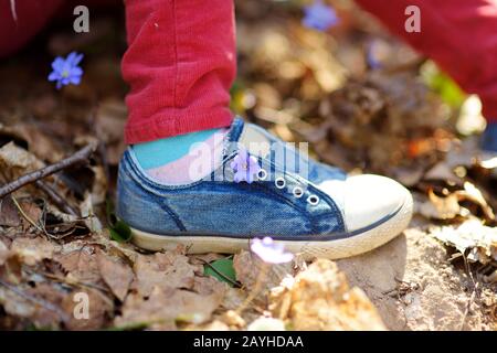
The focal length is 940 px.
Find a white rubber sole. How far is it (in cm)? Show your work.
Pixel: (291, 246)
Edge pixels: (136, 244), (408, 224)
Span in pixels = √((408 - 136)² + (244 - 224)²) = 273 px
Real span ≈ 18.5 cm
Depth = focal length × real span / span in pixels = 940 × 18.5 / 273 = 63.7 cm
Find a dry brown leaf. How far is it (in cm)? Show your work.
Pixel: (324, 301)
Edge pixels: (273, 291), (378, 313)
Span in pixels = √((378 - 273)² + (313 - 291)²) = 107 px
Real span ≈ 6.5 cm
Depth = focal length × real span / span in pixels = 940 × 6.5 / 107 = 57.1 cm
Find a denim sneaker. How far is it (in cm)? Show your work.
Pixel: (263, 202)
Edge pixels: (119, 198), (411, 206)
Span in pixels = √((411 - 119)² + (206 - 198)²) = 292 px
Real span ≈ 19.6 cm
Depth = focal length × real span / span in pixels = 940 × 19.6 / 292 = 63.1 cm
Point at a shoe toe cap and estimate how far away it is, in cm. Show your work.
Pixel: (371, 200)
Edge pixels: (344, 211), (403, 186)
Span in pixels = √((403 - 344)² + (211 - 186)²) = 64 px
Real span ≈ 4.4 cm
Depth = focal length × real span / span in pixels = 940 × 4.4 / 64 = 64.6 cm
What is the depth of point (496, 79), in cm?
70.4
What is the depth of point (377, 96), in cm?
81.9
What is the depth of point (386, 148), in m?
0.805
